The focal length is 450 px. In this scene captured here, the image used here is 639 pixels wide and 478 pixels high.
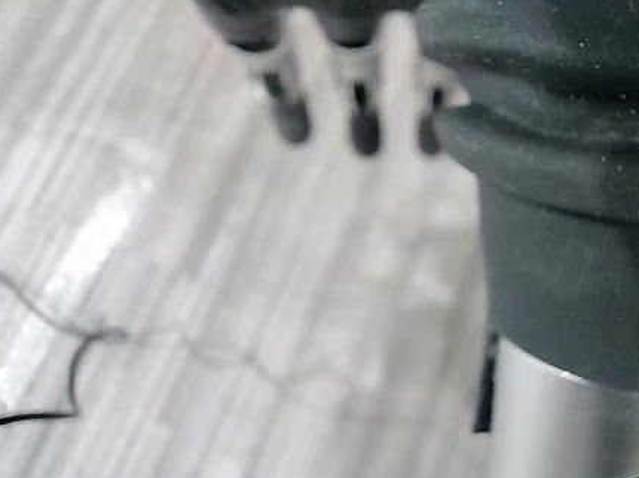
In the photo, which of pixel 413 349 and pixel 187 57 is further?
pixel 187 57

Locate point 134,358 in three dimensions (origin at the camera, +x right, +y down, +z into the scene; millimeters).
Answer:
(-231, 152, 607)

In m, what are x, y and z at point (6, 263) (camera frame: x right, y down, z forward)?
(-0.437, 0.035, 0.700)

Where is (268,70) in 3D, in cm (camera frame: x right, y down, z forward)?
(-1.5, -5.1, 13.9)

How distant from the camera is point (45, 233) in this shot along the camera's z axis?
0.695 metres

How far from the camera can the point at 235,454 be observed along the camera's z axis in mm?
533

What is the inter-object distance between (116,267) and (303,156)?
0.295 m

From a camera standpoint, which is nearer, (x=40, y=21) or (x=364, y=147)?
(x=364, y=147)

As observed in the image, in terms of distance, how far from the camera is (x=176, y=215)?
0.643m

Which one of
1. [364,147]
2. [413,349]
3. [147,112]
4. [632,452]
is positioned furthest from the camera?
[147,112]

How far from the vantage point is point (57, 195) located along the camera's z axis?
0.706 meters

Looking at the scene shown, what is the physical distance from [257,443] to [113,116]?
510 millimetres

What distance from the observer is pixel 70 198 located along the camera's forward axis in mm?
698

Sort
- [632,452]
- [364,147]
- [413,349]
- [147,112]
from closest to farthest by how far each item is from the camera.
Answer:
[632,452]
[364,147]
[413,349]
[147,112]

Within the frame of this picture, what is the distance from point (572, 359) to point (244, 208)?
521 millimetres

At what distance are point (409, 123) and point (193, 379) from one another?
41.7 cm

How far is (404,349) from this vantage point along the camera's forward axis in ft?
1.666

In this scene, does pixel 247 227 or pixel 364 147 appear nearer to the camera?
pixel 364 147

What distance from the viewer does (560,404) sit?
0.135 m

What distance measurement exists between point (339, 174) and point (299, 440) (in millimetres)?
322

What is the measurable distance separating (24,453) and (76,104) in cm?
48.9

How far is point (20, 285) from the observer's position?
0.685 metres

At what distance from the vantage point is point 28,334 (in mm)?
662
